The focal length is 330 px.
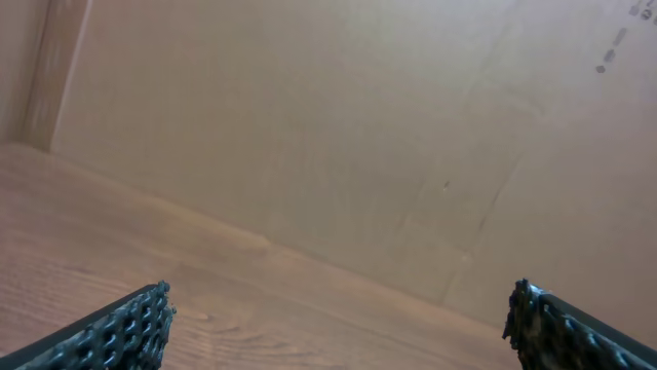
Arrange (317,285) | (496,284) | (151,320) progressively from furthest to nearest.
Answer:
(496,284), (317,285), (151,320)

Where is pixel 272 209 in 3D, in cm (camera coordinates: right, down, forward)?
(-11.1, 4.5, 64.6)

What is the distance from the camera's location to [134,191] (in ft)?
2.030

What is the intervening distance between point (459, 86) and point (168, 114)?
1.743 feet

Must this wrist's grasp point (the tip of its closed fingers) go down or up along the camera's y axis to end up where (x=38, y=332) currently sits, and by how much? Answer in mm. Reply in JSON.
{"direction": "down", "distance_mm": 101}

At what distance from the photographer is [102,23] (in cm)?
58.6

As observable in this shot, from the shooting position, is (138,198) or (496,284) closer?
(138,198)

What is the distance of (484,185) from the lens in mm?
628

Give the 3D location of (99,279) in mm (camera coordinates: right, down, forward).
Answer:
(-272, 110, 389)

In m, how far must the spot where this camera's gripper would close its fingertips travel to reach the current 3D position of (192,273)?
0.427

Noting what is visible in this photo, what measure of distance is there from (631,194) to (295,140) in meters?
0.644

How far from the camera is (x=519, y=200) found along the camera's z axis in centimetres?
63.3

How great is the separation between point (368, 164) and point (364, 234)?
0.452ft

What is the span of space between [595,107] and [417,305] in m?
0.485

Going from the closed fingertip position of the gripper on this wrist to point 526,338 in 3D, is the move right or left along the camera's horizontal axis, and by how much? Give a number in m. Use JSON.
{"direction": "right", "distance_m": 0.054}

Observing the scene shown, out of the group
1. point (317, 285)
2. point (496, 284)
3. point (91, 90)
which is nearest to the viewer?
point (317, 285)

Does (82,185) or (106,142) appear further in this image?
(106,142)

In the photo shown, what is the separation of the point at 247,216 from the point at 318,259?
16.2 cm

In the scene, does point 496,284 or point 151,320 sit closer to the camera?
point 151,320

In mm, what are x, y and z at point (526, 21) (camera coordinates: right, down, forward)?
(336, -282, 565)

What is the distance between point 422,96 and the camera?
597 millimetres

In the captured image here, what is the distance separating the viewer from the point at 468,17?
0.567 metres

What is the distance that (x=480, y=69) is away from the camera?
0.584 metres

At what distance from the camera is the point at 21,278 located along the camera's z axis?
1.145 ft

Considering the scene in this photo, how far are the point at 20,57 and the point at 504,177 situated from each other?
906 millimetres

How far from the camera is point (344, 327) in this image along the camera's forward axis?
488 millimetres

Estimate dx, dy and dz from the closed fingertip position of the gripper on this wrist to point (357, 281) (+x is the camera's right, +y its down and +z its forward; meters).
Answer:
(0.054, 0.148, 0.541)
